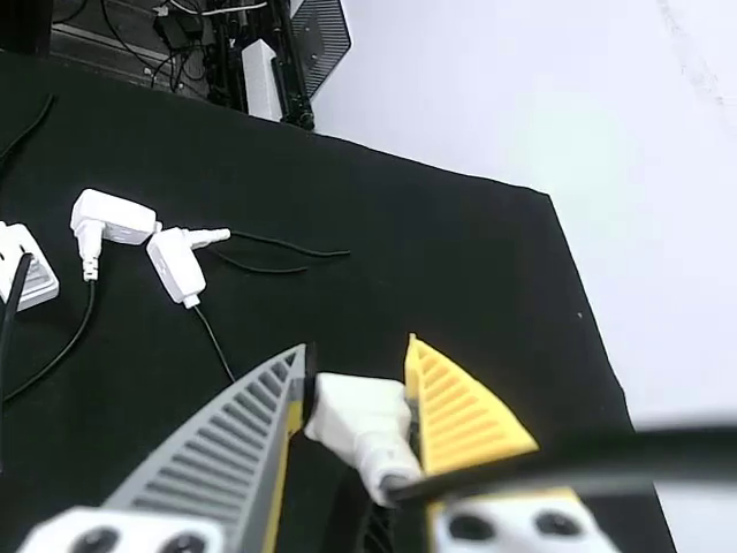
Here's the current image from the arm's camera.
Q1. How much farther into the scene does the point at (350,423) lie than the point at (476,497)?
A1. 3.1 centimetres

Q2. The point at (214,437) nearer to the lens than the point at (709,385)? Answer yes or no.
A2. yes

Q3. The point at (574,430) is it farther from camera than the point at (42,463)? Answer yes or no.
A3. yes

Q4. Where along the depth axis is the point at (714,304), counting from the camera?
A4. 61.1 centimetres

